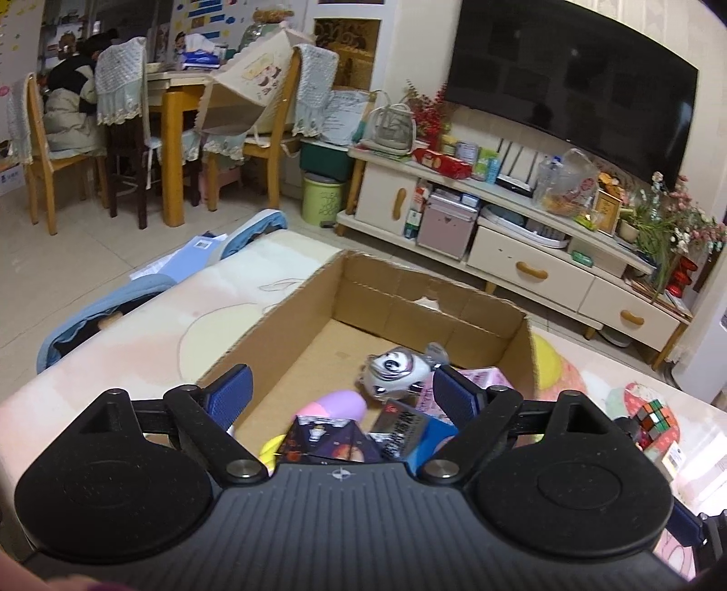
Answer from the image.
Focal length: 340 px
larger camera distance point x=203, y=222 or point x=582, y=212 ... point x=203, y=222
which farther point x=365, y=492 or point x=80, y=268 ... point x=80, y=268
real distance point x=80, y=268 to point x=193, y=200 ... 67 centimetres
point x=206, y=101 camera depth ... 111 centimetres
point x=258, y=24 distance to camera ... 122 centimetres
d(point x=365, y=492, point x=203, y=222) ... 153 centimetres
